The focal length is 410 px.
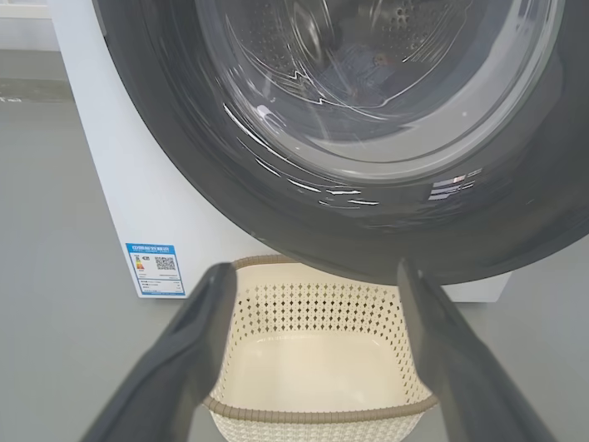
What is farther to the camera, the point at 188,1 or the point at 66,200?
the point at 66,200

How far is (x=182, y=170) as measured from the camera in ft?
1.431

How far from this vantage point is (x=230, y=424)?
40.3 centimetres

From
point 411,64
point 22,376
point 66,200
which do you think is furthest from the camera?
point 66,200

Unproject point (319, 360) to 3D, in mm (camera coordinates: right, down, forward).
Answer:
(38, 196, 578)

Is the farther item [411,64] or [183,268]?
[183,268]

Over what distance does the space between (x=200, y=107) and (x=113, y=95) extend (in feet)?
0.318

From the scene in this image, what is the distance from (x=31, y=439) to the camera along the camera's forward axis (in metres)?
0.496

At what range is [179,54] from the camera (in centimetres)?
39.1

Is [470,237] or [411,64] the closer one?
[470,237]

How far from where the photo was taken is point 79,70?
416mm

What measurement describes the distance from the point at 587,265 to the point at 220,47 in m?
0.767

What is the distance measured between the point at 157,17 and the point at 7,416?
49.8 cm

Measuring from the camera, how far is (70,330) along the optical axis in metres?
0.609

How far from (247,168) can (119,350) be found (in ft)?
1.117

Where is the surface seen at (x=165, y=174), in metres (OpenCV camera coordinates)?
(-0.151, -0.055, 0.490)

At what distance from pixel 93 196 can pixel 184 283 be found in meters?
0.325

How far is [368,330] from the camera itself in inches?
23.42

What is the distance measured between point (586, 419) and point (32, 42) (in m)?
1.458

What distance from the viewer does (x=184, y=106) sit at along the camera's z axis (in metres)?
0.410

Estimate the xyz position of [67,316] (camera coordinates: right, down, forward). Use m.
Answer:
(-0.331, 0.141, 0.626)

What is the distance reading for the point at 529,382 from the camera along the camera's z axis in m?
0.543

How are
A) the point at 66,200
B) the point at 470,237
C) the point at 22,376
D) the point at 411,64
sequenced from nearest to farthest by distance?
the point at 470,237
the point at 411,64
the point at 22,376
the point at 66,200
